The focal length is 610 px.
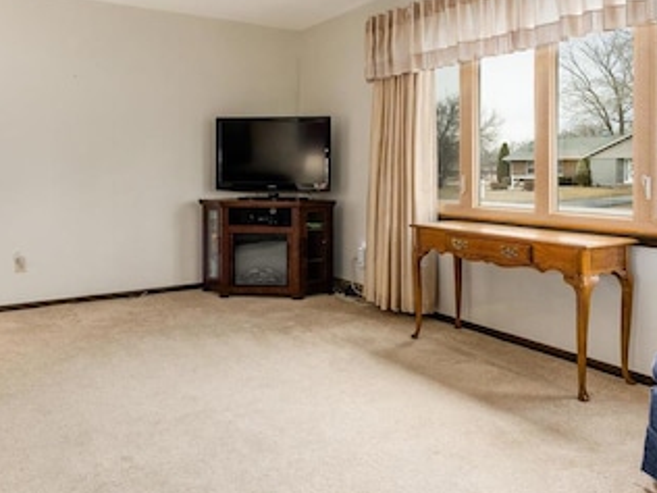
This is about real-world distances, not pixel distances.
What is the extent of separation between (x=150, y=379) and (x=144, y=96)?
9.04 feet

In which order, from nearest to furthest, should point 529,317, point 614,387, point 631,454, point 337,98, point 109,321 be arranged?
point 631,454
point 614,387
point 529,317
point 109,321
point 337,98

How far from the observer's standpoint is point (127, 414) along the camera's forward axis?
2843 millimetres

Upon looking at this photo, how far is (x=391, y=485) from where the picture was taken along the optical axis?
2223 millimetres

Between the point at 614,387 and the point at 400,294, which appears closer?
the point at 614,387

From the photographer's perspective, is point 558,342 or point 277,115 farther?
point 277,115

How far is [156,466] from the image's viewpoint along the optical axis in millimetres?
2371

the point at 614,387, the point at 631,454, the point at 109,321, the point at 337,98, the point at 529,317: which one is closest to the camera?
the point at 631,454

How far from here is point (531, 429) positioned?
8.65ft

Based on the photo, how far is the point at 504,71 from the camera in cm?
383

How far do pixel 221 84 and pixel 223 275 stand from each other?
1740 mm

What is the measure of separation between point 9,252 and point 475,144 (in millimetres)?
3536

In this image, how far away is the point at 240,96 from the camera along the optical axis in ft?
18.2

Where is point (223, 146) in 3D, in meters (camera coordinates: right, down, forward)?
(-0.92, -0.90, 5.30)

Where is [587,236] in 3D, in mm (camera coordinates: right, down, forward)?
(1347, -69, 3129)

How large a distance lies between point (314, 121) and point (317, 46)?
86 centimetres

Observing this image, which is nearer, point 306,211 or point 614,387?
point 614,387

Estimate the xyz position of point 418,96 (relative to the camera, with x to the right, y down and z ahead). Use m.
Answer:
(0.65, -1.09, 4.22)

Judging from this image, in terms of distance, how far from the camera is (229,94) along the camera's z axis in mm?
5492

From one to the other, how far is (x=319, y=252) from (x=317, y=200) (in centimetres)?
45

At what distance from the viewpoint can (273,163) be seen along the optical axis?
5291 mm

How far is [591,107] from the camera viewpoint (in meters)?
3.26

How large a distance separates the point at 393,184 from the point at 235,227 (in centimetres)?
149
